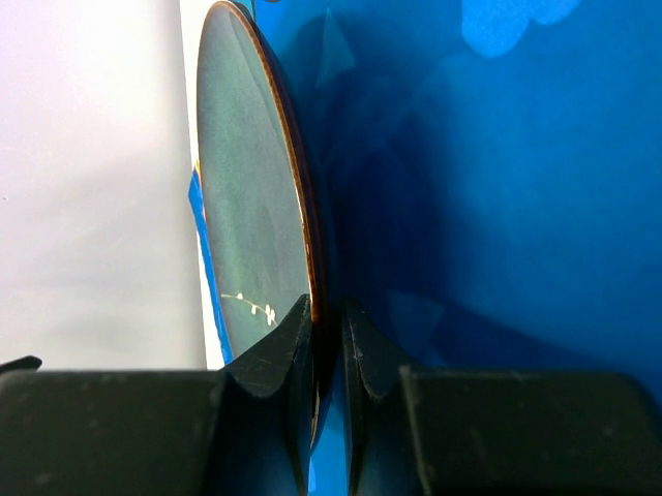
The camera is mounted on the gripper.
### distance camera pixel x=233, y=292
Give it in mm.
283

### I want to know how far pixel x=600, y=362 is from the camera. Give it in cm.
9.2

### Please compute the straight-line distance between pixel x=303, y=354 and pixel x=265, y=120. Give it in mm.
142

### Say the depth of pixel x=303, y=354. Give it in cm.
9.7

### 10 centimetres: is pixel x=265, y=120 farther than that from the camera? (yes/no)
Yes

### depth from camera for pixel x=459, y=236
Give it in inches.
5.0

